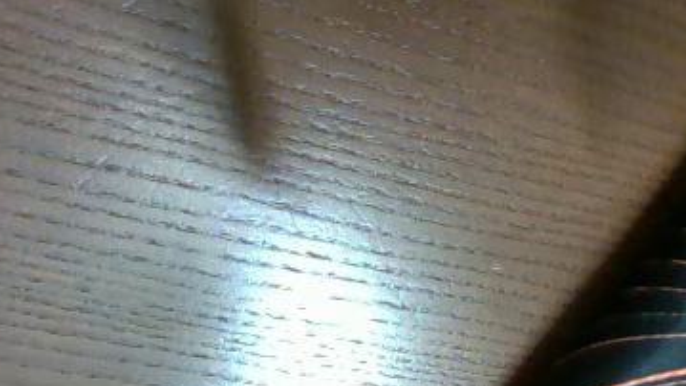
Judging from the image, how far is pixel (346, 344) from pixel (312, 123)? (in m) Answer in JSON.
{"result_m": 0.055}
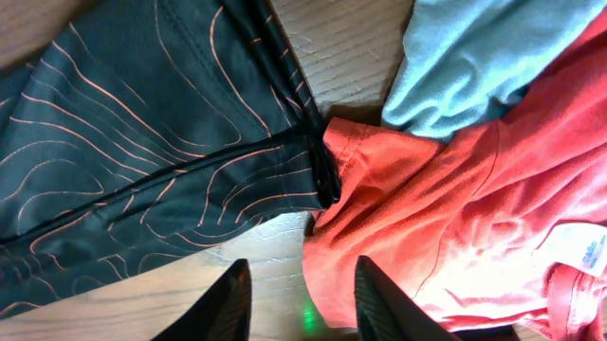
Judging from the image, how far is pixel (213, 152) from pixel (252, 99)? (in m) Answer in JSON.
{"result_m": 0.042}
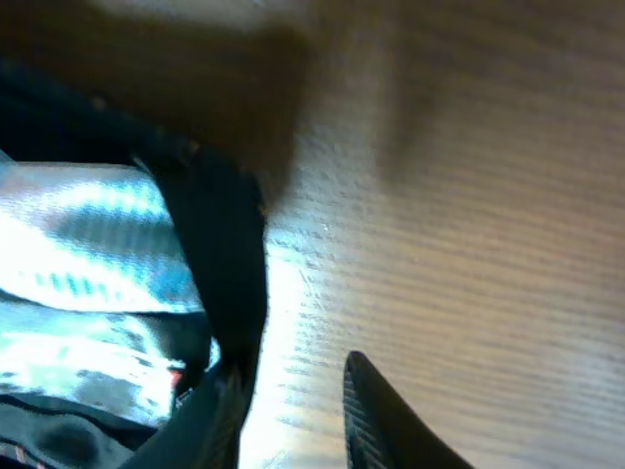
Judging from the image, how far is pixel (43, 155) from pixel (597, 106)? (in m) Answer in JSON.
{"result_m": 0.148}
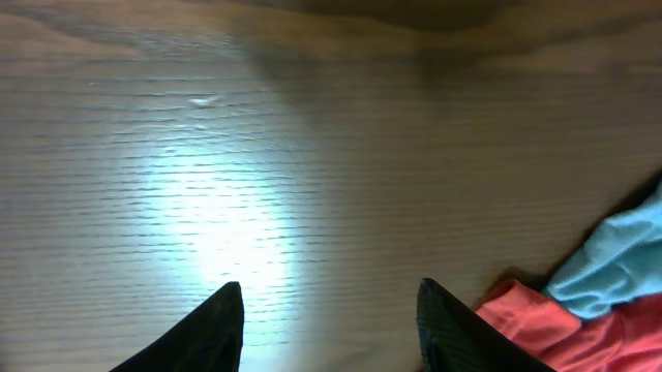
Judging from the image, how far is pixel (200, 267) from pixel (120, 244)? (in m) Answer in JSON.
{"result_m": 0.039}
